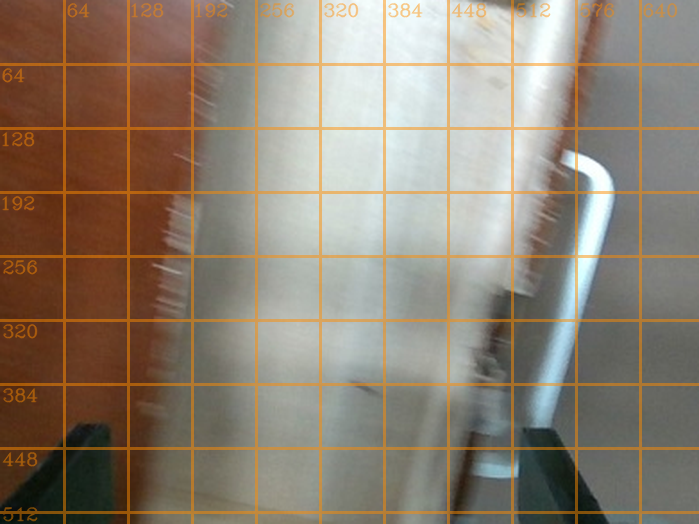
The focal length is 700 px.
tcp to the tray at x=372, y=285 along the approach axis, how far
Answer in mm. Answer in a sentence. Looking down the gripper's axis, the fingertips are behind the tray at x=372, y=285 by 202 millimetres.
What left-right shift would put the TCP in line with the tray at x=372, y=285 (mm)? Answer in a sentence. The horizontal offset in the image from the tool tip to the tray at x=372, y=285 is 17 millimetres to the right.
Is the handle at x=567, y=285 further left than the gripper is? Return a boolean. false
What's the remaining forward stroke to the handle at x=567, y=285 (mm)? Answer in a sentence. The gripper's remaining advance to be level with the handle at x=567, y=285 is 171 millimetres.
